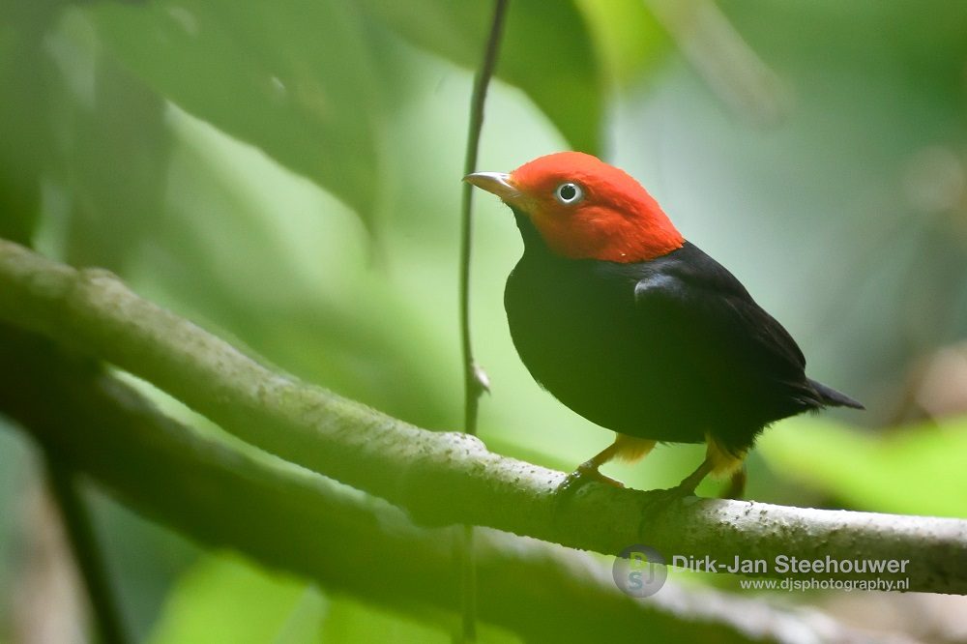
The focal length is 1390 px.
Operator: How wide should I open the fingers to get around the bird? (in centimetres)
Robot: About 4.3 centimeters, judging by the image.
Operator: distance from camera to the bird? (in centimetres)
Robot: I'd say 27.8 centimeters.
